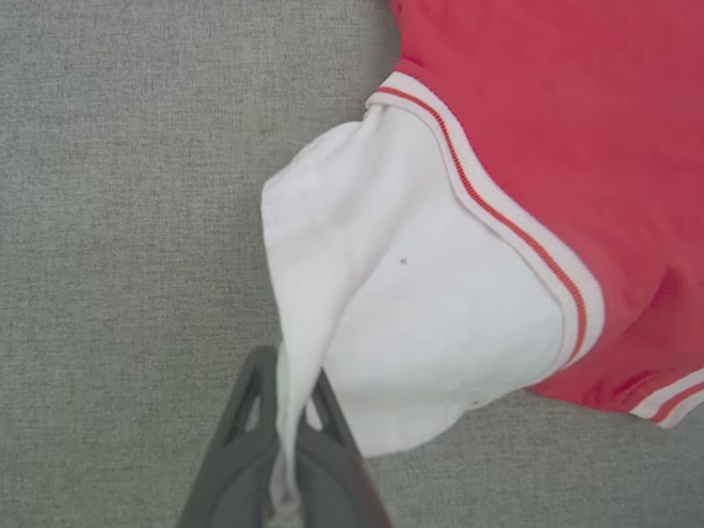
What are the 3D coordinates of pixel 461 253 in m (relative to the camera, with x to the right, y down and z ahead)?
(0.034, -0.003, 0.168)

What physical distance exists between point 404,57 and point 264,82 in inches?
2.26

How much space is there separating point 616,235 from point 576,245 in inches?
0.81

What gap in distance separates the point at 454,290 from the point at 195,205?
9.7cm

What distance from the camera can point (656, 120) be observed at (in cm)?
22.2

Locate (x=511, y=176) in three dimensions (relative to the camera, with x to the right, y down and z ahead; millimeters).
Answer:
(57, -31, 195)

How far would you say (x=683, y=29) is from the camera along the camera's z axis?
236 mm

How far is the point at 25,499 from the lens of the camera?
16.0 centimetres

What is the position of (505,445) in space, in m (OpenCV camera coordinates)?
(0.053, 0.063, 0.187)

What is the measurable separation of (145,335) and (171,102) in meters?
0.091

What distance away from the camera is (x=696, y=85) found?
0.751 ft

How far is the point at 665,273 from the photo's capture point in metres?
0.190

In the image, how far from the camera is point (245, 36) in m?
0.210

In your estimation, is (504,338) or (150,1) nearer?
(504,338)

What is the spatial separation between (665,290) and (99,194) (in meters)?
0.204

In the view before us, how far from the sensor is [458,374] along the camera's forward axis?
15.8cm

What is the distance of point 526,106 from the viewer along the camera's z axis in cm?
21.6

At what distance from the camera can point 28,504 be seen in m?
0.160

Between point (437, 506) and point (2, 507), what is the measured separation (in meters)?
0.147
